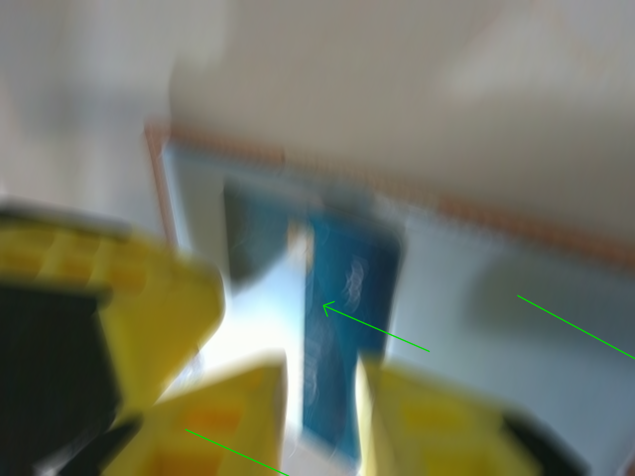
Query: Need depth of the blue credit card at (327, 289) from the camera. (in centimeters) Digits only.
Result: 10.3
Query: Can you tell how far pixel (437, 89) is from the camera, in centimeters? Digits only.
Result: 7.5
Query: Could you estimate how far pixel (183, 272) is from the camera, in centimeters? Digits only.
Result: 11.6
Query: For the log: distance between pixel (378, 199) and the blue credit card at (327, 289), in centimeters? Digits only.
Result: 2.8
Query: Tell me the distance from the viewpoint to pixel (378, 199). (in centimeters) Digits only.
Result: 9.1
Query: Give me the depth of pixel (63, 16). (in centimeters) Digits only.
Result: 14.4
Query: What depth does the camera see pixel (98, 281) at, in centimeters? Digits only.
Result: 9.7
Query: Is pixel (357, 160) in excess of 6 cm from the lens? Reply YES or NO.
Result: YES
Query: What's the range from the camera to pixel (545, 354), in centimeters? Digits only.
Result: 7.6
